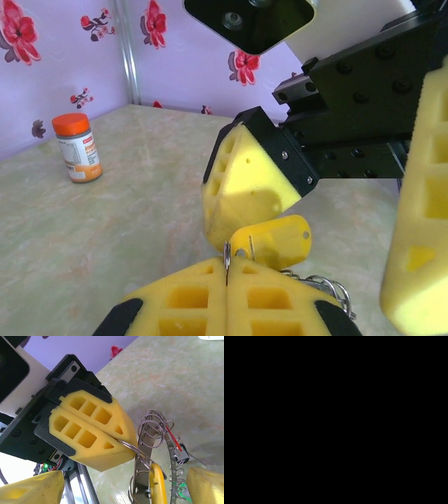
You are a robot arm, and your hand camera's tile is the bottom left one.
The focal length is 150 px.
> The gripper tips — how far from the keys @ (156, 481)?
~0.019 m
